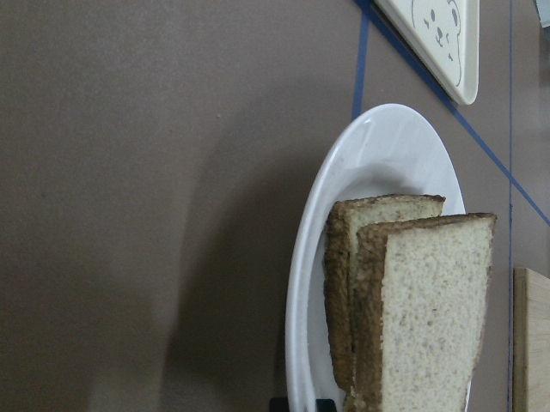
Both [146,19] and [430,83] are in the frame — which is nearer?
[146,19]

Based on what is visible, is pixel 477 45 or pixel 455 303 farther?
pixel 477 45

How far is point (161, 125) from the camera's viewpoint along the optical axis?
0.15 metres

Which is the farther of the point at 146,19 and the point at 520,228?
the point at 520,228

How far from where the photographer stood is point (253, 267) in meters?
0.18

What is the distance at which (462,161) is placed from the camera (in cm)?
40.2

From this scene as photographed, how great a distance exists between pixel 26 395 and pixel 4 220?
5.1cm

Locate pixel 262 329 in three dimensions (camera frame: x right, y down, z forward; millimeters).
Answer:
(-6, 56, 184)

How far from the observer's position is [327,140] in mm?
231

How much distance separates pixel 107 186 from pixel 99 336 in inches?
1.94

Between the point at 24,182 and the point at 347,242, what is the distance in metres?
0.12

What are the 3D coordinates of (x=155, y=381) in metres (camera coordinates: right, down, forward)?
(-0.043, 0.063, 0.144)

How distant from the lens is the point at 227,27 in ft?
0.58

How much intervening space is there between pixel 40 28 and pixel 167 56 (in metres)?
0.04

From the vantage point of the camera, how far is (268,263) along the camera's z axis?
189 mm

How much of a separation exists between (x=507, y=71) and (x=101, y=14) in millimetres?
592

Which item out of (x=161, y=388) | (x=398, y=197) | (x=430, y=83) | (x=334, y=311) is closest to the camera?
(x=161, y=388)

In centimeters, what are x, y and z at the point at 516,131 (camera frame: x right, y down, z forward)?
(35.6, -11.3, 58.8)

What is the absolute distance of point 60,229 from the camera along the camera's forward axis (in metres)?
0.12

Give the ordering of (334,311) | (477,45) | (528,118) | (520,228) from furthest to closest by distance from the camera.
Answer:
(528,118)
(520,228)
(477,45)
(334,311)

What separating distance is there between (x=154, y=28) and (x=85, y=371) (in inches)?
4.83

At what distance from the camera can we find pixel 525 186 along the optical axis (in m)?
0.62

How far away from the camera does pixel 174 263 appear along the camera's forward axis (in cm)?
15.3
